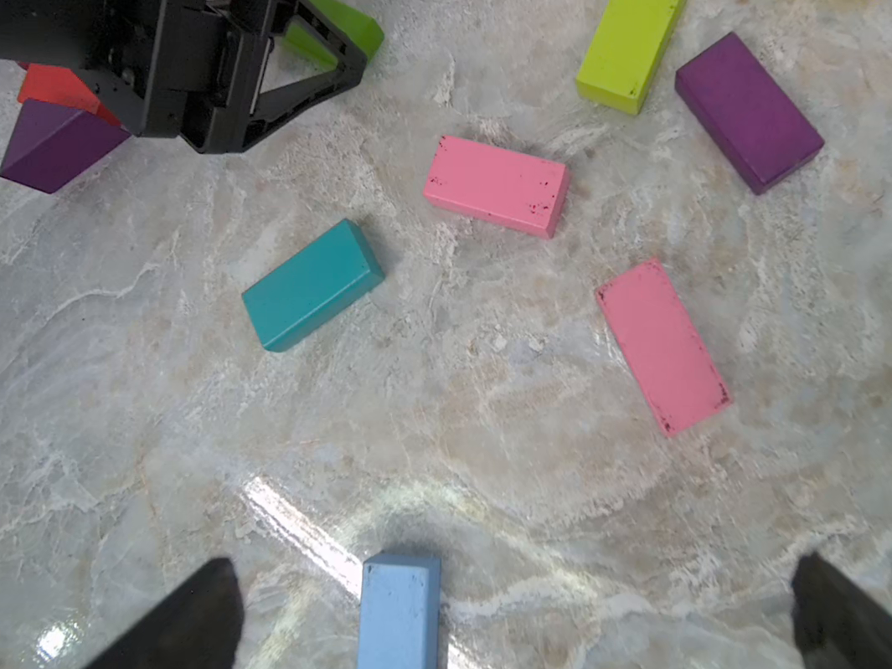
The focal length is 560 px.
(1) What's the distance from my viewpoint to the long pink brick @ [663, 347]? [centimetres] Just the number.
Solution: 21.9
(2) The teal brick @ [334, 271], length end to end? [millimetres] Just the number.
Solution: 63
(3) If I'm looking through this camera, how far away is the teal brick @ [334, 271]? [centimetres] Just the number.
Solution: 25.4
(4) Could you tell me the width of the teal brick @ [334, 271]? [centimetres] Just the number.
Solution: 3.2
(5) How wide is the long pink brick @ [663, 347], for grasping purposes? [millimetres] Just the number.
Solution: 29
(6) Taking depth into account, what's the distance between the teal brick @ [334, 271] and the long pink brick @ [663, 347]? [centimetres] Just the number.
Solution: 14.6
